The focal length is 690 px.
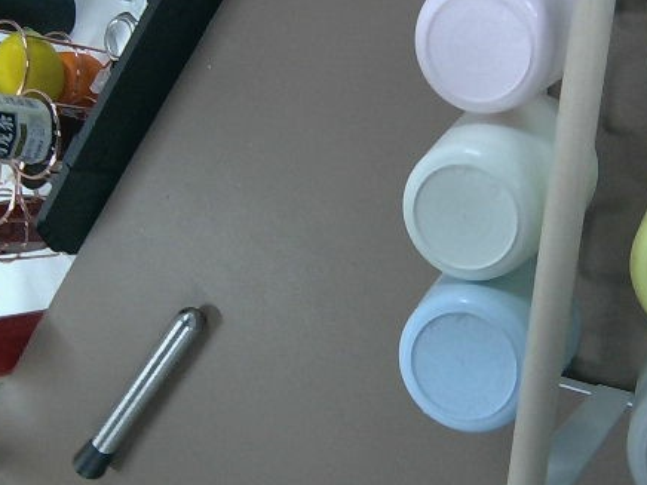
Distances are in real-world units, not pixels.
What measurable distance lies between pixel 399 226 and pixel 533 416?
237 millimetres

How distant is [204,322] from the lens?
0.583 metres

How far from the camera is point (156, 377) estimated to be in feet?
1.939

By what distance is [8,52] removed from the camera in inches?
27.34

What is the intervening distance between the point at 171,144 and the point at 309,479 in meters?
0.294

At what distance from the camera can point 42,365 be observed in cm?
71.5

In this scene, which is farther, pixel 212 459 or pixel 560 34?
pixel 212 459

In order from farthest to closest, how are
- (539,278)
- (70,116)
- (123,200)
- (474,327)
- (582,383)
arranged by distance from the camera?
(70,116) > (123,200) > (582,383) > (474,327) > (539,278)

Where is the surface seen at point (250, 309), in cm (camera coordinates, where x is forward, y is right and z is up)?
(55.3, -5.8, -5.3)

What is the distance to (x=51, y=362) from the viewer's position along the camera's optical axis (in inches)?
27.84

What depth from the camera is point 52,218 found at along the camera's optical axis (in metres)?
0.628

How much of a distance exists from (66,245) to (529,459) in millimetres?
529

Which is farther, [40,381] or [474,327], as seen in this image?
[40,381]

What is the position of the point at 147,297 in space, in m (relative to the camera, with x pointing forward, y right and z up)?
(0.620, -0.155, -0.048)

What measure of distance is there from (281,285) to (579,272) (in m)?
0.226

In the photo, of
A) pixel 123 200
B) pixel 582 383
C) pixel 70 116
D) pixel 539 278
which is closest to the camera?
pixel 539 278

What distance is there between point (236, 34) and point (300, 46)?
0.211 ft

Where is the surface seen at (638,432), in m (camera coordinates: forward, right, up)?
(0.240, 0.111, -0.067)

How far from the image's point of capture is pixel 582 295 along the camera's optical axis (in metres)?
0.403

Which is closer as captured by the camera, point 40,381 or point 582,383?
point 582,383

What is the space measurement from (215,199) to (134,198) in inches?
3.84

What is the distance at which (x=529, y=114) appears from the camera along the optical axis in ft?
0.928

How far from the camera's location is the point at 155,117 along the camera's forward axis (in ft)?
1.991
